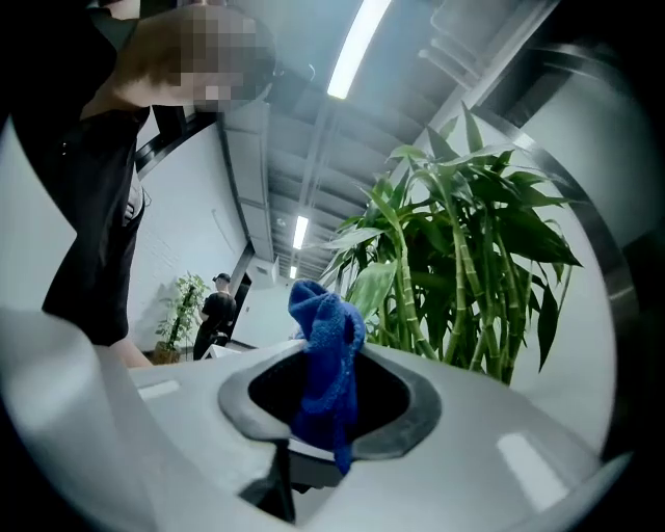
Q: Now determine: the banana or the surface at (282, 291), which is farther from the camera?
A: Not in this picture.
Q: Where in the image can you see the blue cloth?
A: (325, 360)
